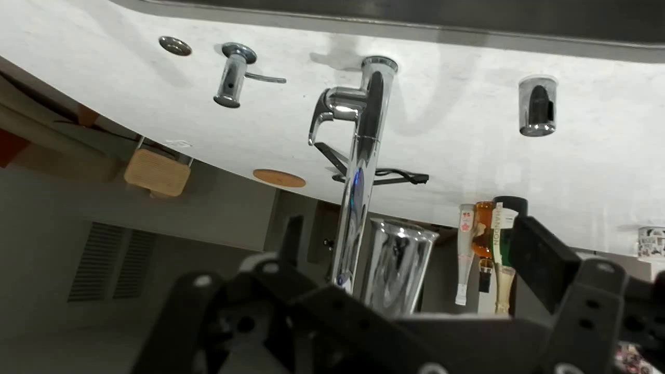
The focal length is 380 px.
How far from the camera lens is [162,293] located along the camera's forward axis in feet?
21.81

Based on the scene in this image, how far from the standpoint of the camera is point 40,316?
4835 mm

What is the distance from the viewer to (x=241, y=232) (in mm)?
4658

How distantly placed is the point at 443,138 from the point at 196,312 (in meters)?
0.68

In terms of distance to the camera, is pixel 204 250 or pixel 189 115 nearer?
pixel 189 115

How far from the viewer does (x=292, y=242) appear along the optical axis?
0.13 metres

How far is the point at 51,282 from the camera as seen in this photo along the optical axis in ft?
16.06

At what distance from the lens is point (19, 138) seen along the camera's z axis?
3.93 meters

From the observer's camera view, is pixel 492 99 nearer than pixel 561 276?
No

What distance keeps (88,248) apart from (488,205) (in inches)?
231.25

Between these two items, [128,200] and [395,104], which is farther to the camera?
[128,200]

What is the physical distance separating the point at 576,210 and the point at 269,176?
92.1 centimetres

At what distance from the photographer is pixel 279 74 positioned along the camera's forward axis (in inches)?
23.17

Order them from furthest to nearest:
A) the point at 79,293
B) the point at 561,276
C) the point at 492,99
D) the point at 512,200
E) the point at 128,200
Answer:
the point at 79,293
the point at 128,200
the point at 512,200
the point at 492,99
the point at 561,276

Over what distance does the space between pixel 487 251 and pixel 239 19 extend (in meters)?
0.86

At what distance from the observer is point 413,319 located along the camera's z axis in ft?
0.31

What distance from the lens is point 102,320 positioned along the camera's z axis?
19.132ft

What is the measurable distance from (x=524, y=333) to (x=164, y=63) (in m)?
0.67

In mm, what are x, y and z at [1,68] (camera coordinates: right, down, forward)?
(-2656, -952, 3033)

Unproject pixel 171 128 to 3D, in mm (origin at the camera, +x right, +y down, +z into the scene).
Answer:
(-417, -152, 968)

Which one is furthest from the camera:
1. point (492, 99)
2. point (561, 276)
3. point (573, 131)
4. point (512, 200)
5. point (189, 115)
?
point (512, 200)

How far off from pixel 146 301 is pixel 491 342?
24.955 feet

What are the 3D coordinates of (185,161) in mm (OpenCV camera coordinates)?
(-1200, -209, 3042)
